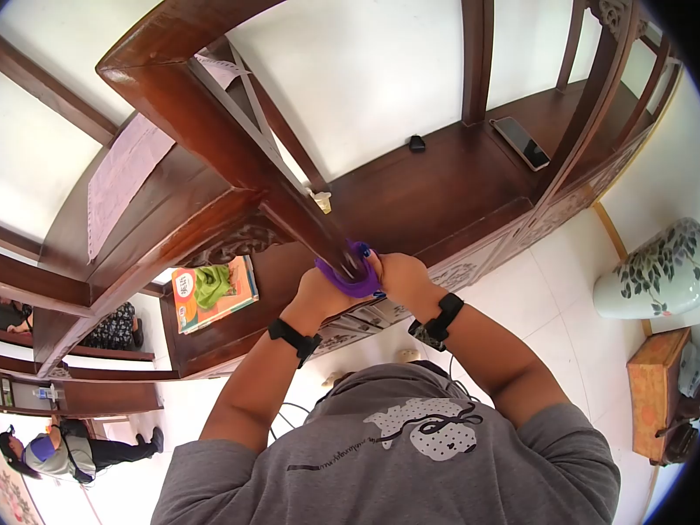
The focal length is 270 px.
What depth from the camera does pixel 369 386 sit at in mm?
394

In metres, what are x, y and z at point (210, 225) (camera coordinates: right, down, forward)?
(-0.084, -0.023, 0.147)

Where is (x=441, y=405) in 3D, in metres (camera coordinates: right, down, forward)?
(0.110, 0.164, 0.269)

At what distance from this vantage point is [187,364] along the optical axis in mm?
590

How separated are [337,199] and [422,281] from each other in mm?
327

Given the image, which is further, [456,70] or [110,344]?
[110,344]

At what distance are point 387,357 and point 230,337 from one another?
873 millimetres

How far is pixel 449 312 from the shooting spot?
1.137 ft

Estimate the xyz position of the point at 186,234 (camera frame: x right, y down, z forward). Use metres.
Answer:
(-0.099, -0.018, 0.141)

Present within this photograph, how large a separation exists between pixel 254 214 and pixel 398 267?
0.908 ft

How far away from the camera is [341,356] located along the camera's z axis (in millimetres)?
1437

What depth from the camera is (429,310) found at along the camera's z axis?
0.368m

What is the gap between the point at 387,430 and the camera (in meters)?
0.251

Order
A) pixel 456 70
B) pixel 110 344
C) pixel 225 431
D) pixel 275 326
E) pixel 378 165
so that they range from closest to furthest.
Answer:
pixel 225 431 < pixel 275 326 < pixel 456 70 < pixel 378 165 < pixel 110 344

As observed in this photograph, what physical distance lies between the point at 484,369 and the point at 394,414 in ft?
0.452

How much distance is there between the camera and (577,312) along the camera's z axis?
1.100 meters

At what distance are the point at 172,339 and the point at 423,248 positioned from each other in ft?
2.323

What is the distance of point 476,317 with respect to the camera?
35.3cm

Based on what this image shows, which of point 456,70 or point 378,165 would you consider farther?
point 378,165

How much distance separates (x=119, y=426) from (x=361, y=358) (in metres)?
2.919

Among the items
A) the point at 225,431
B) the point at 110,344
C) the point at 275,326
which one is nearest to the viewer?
the point at 225,431

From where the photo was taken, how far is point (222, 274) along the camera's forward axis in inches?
22.80
